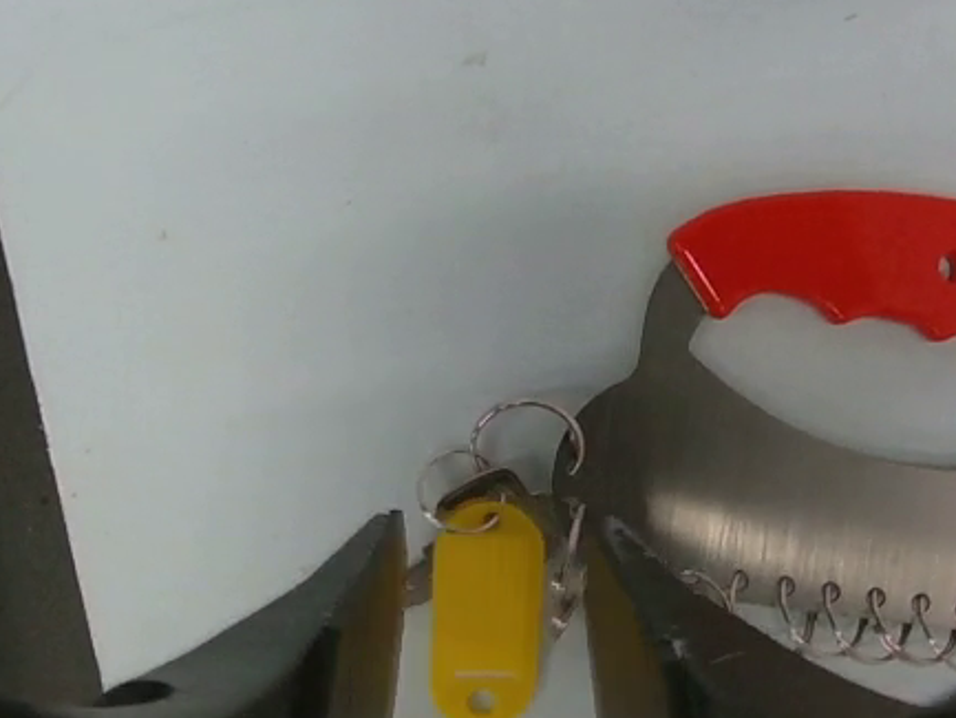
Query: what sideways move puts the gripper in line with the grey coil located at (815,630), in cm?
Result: right by 7.0 centimeters
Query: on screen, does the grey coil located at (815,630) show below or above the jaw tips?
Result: below
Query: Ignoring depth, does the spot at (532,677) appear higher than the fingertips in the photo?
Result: no
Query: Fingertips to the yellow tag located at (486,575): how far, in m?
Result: 0.012 meters
